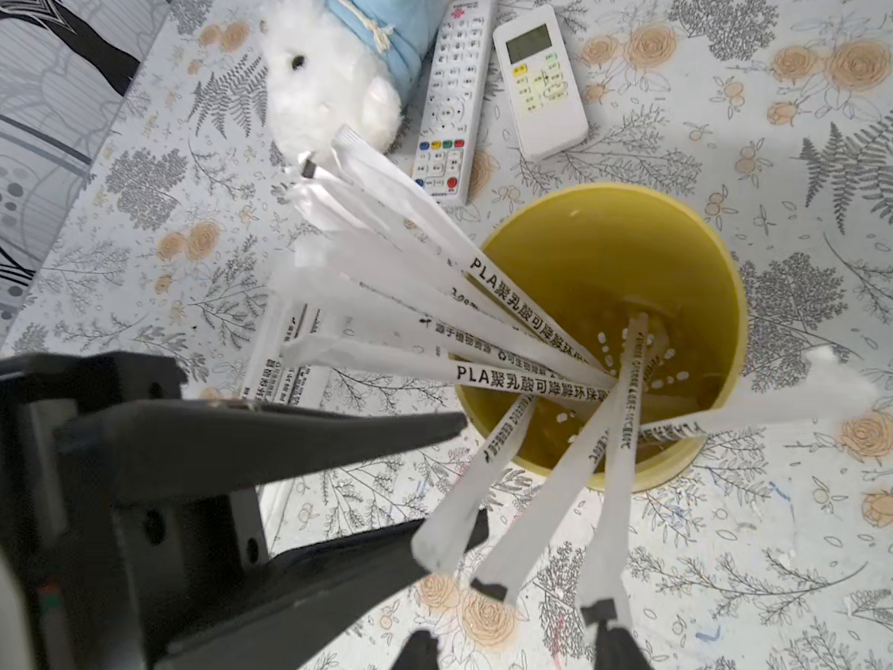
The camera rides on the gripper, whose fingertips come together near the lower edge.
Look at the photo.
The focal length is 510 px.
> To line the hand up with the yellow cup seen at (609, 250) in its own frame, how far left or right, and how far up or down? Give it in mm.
Right by 42 millimetres / up by 23 millimetres.
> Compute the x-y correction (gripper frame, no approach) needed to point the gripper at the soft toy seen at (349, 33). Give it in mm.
Left by 129 millimetres / up by 122 millimetres.
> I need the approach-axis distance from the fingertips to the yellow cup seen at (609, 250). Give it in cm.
18.2 centimetres.
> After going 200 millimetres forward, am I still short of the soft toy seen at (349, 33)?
Yes.
